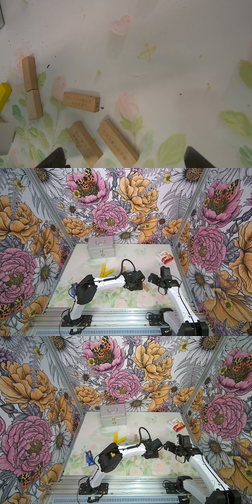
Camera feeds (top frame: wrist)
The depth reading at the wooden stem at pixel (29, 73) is 28.5 cm.
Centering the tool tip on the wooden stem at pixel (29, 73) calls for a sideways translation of 22.0 cm left.
